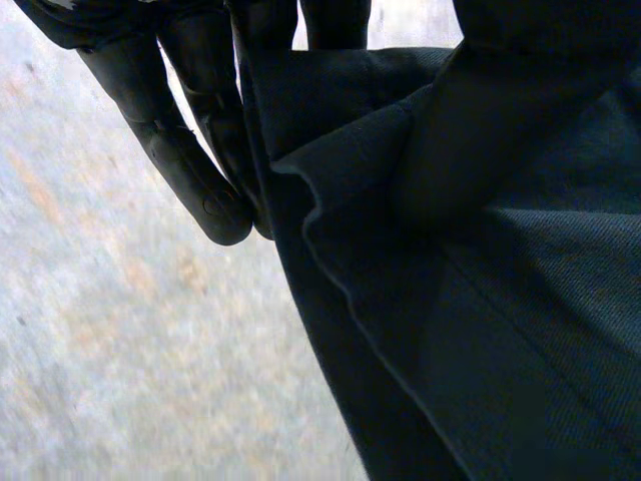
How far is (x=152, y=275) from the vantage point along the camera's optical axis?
0.466 metres

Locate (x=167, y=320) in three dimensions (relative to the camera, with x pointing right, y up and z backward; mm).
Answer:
(-181, -90, -462)

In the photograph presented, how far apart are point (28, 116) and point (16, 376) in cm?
30.9

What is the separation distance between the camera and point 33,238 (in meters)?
0.460

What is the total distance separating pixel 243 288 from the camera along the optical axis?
1.583 feet

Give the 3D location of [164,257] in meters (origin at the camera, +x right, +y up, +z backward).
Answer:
(-0.188, -0.016, -0.472)

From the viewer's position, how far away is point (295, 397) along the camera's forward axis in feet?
1.572

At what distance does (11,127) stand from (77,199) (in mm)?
121

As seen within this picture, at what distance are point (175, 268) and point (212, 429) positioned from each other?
0.641ft

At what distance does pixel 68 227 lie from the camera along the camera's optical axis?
1.539ft

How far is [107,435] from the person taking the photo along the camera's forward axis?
0.440 metres

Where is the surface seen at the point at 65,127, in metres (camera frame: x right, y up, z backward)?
(-0.320, 0.145, -0.487)

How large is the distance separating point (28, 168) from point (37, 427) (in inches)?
11.85

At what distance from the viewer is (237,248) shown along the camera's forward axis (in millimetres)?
493

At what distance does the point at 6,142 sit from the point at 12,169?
1.38 inches

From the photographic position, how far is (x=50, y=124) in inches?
19.07

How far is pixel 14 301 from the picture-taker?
0.444 m

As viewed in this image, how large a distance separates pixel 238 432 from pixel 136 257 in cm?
24.2
